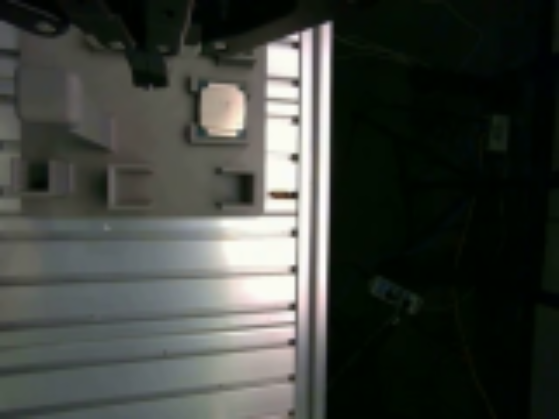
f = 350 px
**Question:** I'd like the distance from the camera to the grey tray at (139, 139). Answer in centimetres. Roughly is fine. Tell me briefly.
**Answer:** Maybe 31 cm.

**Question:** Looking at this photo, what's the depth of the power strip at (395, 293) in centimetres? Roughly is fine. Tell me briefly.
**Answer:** Somewhere near 130 cm.

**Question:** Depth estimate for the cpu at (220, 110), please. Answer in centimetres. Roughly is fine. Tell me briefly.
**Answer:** Depth: 32 cm.

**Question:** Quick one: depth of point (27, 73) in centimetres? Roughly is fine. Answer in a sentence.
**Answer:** It's 17 cm away.

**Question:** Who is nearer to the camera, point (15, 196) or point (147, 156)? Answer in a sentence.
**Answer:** Point (15, 196) is closer.

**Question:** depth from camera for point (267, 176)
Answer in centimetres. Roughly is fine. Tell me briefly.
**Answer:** Approximately 35 cm.

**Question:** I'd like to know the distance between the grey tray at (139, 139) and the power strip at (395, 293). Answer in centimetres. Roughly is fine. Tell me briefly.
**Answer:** Estimated: 120 cm.

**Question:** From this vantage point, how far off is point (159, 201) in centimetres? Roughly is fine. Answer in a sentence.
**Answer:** That's 32 cm.

